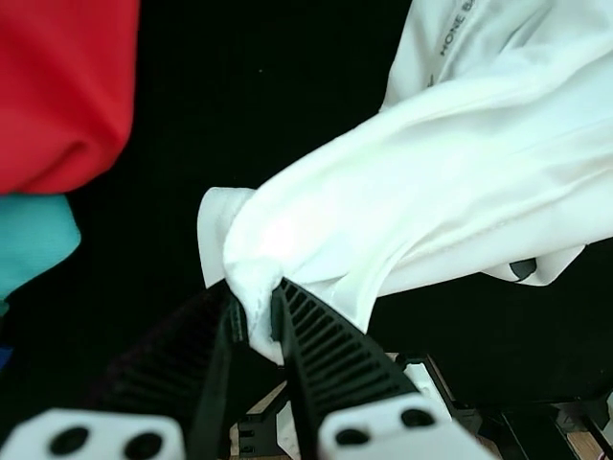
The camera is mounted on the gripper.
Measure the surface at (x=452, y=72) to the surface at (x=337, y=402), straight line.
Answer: About 5.1 in apart.
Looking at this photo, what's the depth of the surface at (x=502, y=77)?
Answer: It's about 6.1 in away.
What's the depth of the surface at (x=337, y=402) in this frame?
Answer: 3.3 in.
